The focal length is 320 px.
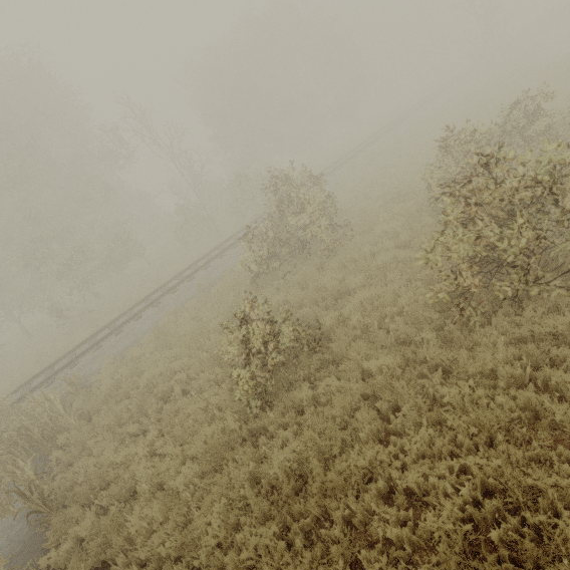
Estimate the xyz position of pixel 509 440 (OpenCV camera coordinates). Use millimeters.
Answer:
(3219, 2220, 4701)

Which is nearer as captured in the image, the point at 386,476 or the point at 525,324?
the point at 386,476

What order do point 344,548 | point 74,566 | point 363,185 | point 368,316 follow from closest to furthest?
point 344,548 → point 74,566 → point 368,316 → point 363,185

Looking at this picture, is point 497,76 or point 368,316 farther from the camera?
point 497,76

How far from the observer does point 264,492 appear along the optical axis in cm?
530

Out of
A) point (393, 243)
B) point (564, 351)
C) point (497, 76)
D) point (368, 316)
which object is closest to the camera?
point (564, 351)

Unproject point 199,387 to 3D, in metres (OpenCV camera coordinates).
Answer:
(-2.39, 2.84, 8.95)

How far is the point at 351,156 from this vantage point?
23.6 m

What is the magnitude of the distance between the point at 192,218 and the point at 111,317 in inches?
383

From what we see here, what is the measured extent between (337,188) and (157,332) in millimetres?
13511

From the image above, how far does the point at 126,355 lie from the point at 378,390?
10.4 m

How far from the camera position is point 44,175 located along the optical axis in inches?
790

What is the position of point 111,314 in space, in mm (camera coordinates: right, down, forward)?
(-10168, 1712, 18751)

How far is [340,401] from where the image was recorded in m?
5.98

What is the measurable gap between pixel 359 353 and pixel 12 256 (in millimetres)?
20127

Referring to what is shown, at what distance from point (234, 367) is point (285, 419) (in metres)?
1.51

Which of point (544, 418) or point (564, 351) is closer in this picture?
point (544, 418)

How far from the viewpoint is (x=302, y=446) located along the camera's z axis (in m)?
5.42

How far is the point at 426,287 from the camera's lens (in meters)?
8.01

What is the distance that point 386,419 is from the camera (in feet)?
19.1

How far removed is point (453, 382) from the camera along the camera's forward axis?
5.54 metres

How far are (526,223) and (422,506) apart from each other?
175 inches
